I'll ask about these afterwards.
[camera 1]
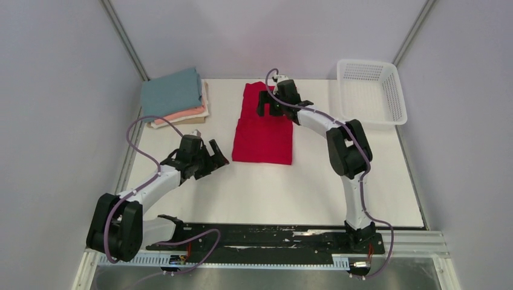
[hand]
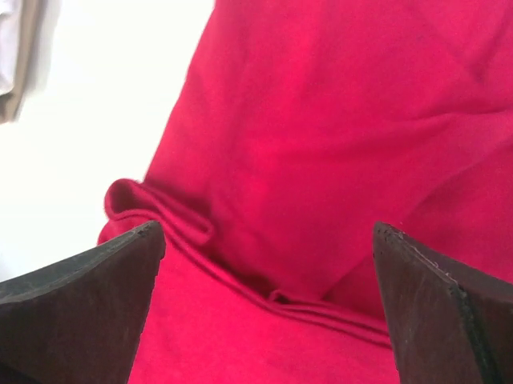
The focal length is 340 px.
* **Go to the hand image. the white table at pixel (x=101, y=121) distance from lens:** 271 mm
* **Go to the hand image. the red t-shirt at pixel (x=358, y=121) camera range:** 196 mm
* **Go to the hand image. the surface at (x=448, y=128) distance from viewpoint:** 177 mm
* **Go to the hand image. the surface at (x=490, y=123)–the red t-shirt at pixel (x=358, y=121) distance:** 68 mm
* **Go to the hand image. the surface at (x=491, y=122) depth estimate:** 170 mm
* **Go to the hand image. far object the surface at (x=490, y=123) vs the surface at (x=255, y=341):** the surface at (x=255, y=341)
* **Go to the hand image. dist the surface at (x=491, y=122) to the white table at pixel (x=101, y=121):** 261 mm
